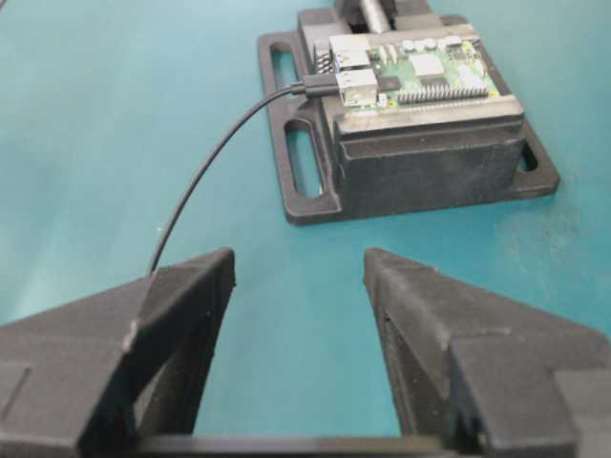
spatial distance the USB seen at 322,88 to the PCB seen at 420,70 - 69 millimetres
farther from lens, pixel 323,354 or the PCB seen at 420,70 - the PCB seen at 420,70
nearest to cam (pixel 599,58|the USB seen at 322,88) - the USB seen at 322,88
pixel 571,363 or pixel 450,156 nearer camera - pixel 571,363
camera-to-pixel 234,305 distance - 321 millimetres
